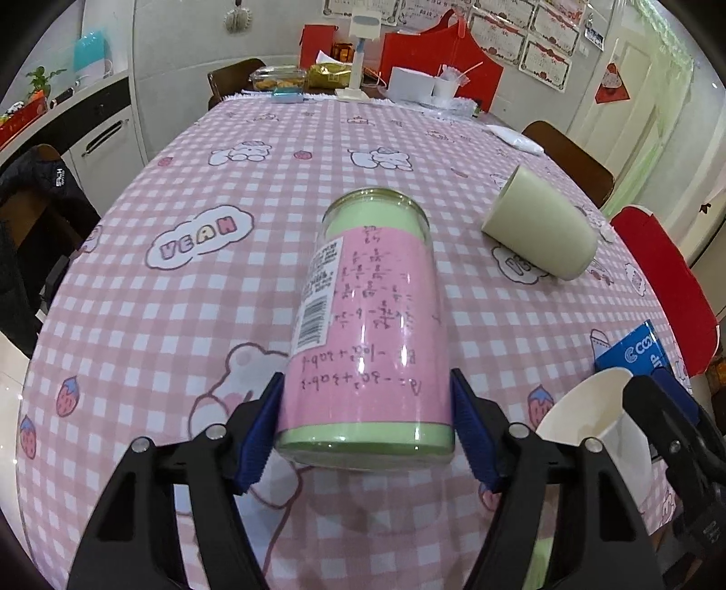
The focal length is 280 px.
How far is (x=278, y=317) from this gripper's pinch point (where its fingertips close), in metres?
0.07

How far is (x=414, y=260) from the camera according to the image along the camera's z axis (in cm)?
12.1

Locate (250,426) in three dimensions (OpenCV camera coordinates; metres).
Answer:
(-0.036, 0.039, 0.077)

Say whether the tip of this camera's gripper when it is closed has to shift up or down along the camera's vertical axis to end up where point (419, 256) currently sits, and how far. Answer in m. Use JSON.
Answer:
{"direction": "up", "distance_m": 0.056}

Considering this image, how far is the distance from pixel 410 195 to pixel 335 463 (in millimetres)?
258

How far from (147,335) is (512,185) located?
0.964 feet

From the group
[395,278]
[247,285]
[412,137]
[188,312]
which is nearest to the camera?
[395,278]

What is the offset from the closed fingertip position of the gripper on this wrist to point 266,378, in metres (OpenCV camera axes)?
(-0.054, 0.006, 0.012)

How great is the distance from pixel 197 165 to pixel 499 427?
0.37m

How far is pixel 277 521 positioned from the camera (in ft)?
0.33

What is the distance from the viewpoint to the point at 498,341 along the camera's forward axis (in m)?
0.18

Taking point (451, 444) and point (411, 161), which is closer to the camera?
point (451, 444)

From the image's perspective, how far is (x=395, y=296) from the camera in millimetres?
105

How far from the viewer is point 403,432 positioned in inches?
2.96

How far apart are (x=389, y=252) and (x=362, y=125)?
0.38 meters

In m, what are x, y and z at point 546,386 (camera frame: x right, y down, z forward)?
(0.134, 0.061, 0.168)

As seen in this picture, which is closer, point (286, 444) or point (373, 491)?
point (286, 444)

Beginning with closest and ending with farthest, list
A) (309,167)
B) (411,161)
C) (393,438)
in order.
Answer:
(393,438) < (309,167) < (411,161)

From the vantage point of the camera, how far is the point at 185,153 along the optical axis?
278 millimetres

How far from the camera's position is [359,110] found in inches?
17.63

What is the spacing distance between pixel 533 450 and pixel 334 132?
425 mm

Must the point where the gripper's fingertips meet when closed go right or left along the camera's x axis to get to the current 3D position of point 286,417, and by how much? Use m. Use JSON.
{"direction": "left", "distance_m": 0.026}

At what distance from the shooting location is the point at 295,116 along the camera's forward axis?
387mm

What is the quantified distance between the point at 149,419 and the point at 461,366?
19.2 cm

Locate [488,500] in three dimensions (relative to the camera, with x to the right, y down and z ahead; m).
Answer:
(0.070, 0.112, 0.118)

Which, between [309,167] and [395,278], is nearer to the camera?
[395,278]

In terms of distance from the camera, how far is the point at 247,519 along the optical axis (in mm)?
97
